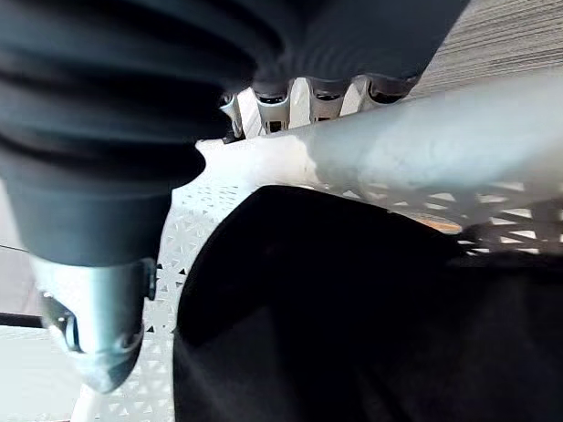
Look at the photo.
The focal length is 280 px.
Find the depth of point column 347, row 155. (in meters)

0.101 m

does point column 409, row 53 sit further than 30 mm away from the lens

yes

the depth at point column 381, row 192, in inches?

3.5 in

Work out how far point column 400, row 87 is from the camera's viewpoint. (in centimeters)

9.6 cm

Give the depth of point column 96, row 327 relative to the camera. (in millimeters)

90 mm

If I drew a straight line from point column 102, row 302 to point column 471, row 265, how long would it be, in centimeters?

11.0 cm

